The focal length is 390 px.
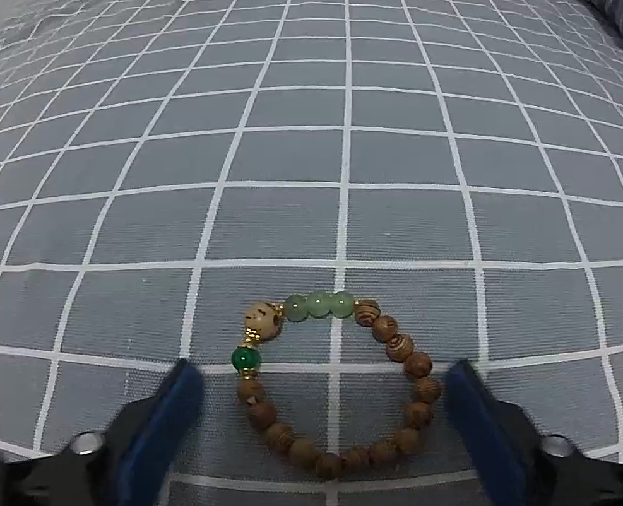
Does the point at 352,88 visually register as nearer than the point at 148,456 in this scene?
No

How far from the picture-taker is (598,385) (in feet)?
0.34

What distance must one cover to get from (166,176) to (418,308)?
0.12 meters

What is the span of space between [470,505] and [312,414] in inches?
2.18

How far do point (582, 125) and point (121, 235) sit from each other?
254mm

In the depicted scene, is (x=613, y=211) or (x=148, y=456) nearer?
(x=148, y=456)

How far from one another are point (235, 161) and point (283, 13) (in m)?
0.18

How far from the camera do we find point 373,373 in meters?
0.11

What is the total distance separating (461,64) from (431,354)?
7.77 inches

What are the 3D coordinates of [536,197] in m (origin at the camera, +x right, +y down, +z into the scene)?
(0.099, -0.026, 0.150)

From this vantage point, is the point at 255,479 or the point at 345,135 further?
the point at 345,135

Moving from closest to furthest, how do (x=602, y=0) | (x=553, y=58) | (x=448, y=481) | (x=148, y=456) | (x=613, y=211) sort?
(x=148, y=456)
(x=448, y=481)
(x=613, y=211)
(x=553, y=58)
(x=602, y=0)

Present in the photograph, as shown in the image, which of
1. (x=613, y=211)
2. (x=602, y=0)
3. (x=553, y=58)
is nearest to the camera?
(x=613, y=211)

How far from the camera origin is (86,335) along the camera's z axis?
11.9 cm

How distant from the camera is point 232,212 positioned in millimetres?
148

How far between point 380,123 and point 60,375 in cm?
17.4

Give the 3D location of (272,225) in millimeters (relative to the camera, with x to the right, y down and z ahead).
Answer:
(-14, -10, 144)

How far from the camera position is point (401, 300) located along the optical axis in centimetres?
12.5

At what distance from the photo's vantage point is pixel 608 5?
0.985 feet

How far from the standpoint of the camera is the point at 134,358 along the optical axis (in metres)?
0.12

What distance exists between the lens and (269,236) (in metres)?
0.14

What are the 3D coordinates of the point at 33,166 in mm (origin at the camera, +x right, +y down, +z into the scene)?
(-155, -49, 172)

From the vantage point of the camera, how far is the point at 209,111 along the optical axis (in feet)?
0.62
